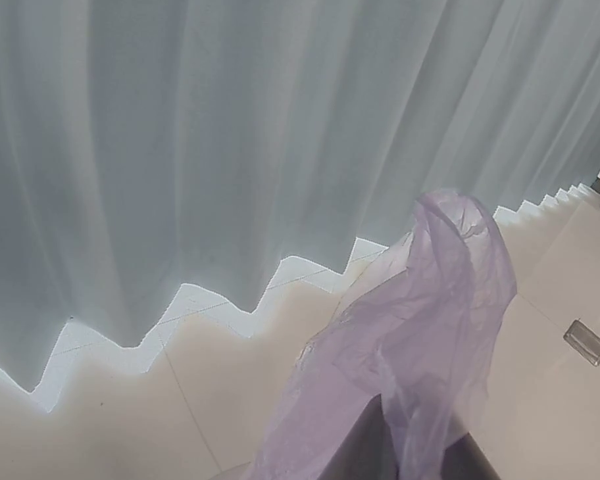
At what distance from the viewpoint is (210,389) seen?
1.779 ft

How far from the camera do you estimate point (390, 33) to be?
1.324ft

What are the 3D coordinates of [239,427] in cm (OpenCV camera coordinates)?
(-10.3, 28.0, 50.0)

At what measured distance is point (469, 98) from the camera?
0.54 metres

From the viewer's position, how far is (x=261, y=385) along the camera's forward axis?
1.841 ft

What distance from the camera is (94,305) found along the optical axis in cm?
43.4

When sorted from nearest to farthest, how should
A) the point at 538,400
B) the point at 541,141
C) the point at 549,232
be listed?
the point at 538,400, the point at 541,141, the point at 549,232

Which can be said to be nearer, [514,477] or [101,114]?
[101,114]

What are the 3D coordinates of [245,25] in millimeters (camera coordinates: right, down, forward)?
(-65, -211, 314)

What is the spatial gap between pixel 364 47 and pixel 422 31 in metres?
0.08

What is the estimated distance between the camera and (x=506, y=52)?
0.53 meters

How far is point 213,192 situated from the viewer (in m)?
0.43

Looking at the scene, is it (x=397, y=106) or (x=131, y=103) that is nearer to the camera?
(x=131, y=103)

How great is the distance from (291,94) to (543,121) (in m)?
0.79

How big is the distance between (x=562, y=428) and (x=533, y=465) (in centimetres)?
12.2

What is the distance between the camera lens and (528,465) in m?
0.45

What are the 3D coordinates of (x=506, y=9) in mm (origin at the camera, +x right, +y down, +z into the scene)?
(318, -386, 420)

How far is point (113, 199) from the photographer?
0.39 m

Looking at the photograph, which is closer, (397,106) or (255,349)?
(397,106)

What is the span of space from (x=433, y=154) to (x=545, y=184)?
2.386 feet

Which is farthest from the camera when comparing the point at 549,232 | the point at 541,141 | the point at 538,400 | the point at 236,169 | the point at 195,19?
the point at 549,232

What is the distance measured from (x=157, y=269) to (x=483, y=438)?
0.61 metres

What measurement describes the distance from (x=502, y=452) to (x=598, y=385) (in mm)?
342
